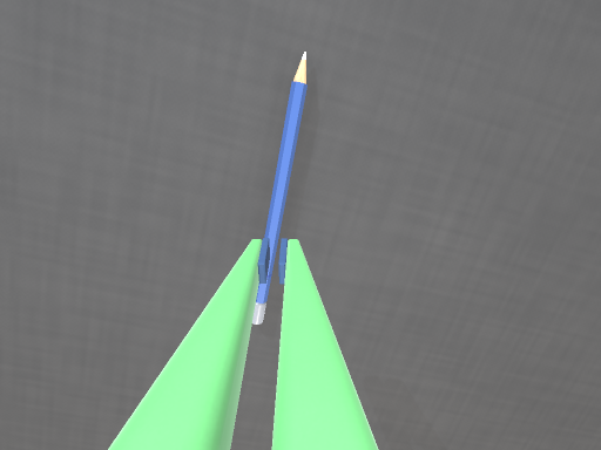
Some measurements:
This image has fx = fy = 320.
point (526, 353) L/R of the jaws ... right
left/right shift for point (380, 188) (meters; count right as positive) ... 0.051
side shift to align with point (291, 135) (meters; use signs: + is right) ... 0.005
